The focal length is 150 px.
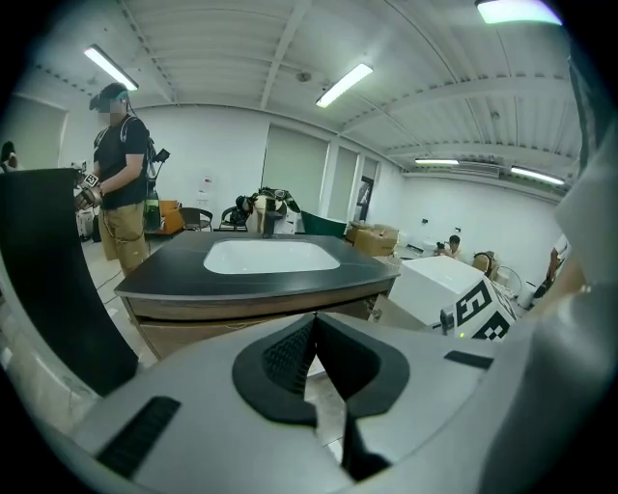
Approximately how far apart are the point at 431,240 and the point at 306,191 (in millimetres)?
3941

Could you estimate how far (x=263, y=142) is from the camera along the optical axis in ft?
8.680

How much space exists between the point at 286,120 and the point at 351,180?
7.733 feet

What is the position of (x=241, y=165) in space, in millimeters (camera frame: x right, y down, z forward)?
(-1440, -1649, 2626)

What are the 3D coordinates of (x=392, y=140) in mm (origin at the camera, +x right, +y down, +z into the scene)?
(2081, -2710, 3002)

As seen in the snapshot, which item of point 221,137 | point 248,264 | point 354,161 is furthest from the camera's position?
point 354,161

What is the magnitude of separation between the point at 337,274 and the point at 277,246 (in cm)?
33.4

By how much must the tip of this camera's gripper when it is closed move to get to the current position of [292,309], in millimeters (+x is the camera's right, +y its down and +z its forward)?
(-56, 102, 225)

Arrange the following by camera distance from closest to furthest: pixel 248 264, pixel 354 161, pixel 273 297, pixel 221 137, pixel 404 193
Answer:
pixel 273 297 → pixel 248 264 → pixel 221 137 → pixel 354 161 → pixel 404 193

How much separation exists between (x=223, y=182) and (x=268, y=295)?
3.143m

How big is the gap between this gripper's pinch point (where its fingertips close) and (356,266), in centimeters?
40.7

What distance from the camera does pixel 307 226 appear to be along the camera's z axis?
10.618ft

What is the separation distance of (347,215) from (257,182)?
2655 mm

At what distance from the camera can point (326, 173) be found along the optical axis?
348.2cm

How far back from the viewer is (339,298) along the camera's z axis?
1.276ft

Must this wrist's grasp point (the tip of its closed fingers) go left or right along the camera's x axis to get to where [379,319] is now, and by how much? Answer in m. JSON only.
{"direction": "right", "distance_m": 0.248}

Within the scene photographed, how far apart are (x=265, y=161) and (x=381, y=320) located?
3440 mm

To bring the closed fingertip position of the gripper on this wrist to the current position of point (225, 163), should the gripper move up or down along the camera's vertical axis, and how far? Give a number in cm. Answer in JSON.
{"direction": "up", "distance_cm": 169.4}

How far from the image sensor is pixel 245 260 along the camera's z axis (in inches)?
22.90

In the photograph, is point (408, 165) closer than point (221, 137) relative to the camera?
No

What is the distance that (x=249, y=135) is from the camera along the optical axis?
2.467 meters

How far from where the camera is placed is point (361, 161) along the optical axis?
12.388 feet

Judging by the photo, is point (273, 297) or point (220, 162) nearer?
point (273, 297)

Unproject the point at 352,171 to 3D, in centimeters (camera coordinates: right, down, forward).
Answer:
(118.4, -213.2, 385.6)

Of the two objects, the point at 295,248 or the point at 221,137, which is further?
the point at 221,137

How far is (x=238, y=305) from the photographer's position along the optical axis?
0.275 meters

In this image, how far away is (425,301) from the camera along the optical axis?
988 mm
